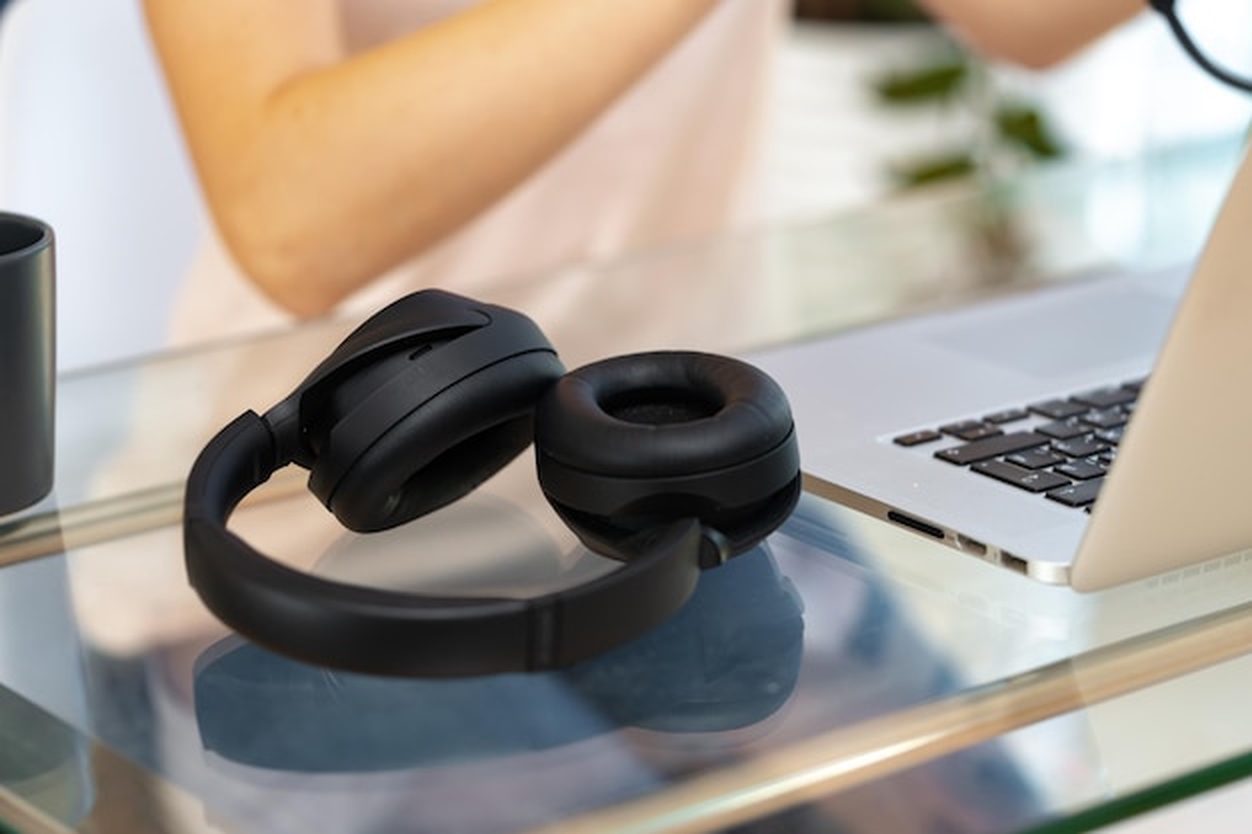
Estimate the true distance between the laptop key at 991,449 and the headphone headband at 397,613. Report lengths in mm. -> 284 mm
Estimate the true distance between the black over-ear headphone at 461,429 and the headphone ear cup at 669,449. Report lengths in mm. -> 80 mm
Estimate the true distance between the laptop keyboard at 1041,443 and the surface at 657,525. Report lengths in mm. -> 197 mm
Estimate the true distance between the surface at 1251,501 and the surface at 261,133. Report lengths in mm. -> 538 mm
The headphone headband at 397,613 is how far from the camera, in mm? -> 837 mm
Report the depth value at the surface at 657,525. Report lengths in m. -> 0.902 m
